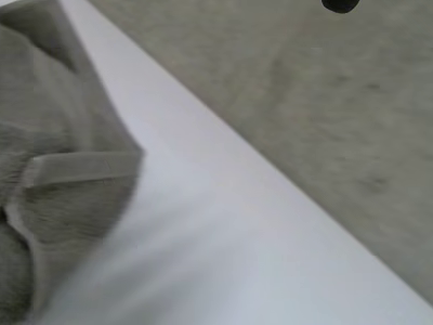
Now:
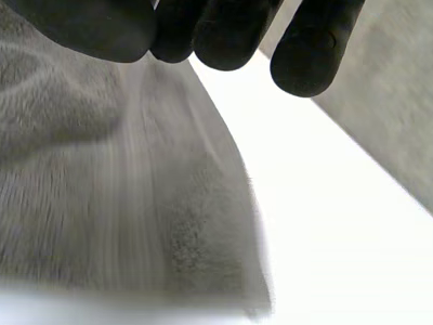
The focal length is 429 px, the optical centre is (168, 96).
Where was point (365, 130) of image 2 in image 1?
[276, 151]
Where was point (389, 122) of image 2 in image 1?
[294, 143]
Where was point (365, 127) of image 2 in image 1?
[275, 148]
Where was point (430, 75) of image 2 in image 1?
[322, 101]
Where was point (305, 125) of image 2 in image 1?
[224, 152]
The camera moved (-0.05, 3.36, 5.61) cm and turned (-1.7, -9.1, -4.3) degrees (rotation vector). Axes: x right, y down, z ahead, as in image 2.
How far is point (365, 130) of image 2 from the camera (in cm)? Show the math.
Same point in image 1: (276, 151)
Lens distortion: small
With the camera's turn undone = (276, 151) rotated by (1.7, 9.1, 4.3) degrees = (347, 152)
Disparity in y = 152 - 130 = 22 px
Pixels from centre = 152 - 96 = 56 px
Depth = (focal length * move down - pixels from centre * move ahead) / disparity = (429 * 3.36 - 56 * 5.61) / 22 = (1441.44 - 314.16) / 22 = 1127.28 / 22 = 51.2 cm
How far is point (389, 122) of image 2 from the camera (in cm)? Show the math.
Same point in image 1: (294, 143)
Lens distortion: small
With the camera's turn undone = (294, 143) rotated by (1.7, 9.1, 4.3) degrees = (368, 145)
Disparity in y = 145 - 122 = 23 px
Pixels from centre = 145 - 96 = 49 px
Depth = (focal length * move down - pixels from centre * move ahead) / disparity = (429 * 3.36 - 49 * 5.61) / 23 = (1441.44 - 274.89) / 23 = 1166.55 / 23 = 50.7 cm
